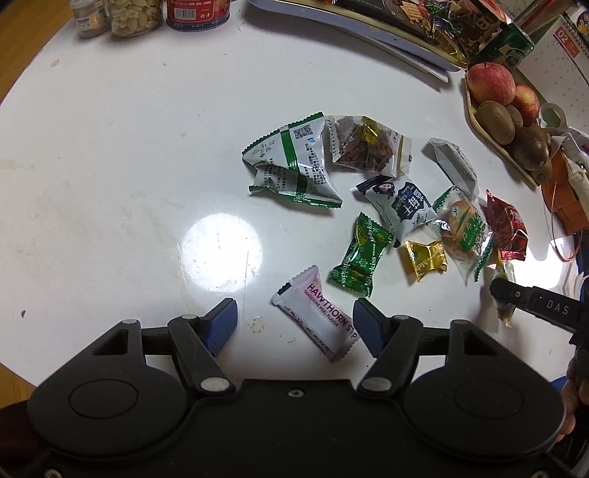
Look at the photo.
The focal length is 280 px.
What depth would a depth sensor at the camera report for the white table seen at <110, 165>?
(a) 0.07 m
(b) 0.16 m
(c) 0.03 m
b
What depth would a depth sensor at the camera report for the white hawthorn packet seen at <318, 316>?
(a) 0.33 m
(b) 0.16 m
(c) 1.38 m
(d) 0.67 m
b
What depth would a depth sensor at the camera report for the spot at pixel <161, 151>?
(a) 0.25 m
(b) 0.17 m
b
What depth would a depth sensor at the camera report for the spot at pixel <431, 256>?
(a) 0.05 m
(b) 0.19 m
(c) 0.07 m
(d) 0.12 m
b
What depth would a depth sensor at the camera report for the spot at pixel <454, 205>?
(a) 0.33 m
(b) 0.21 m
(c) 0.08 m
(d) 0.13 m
b
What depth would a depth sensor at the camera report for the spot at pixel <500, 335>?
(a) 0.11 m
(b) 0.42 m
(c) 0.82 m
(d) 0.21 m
d
